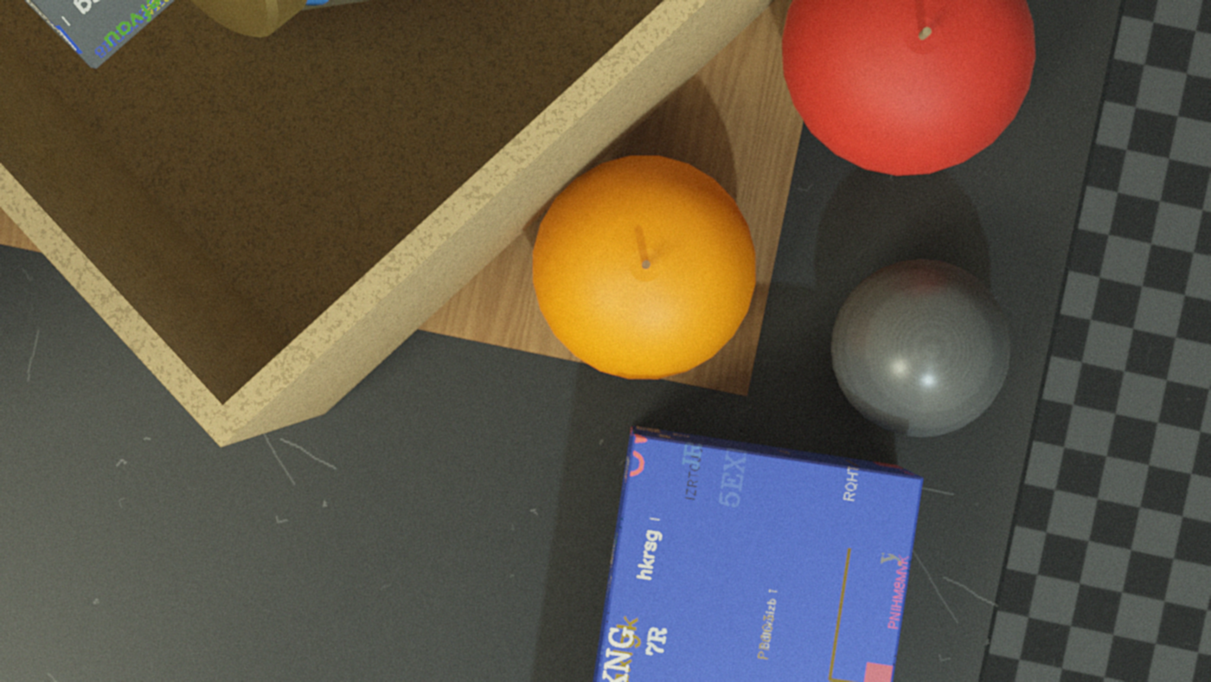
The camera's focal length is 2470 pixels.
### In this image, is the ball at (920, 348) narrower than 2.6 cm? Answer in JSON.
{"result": false}

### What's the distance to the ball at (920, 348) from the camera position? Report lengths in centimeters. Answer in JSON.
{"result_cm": 76.0}

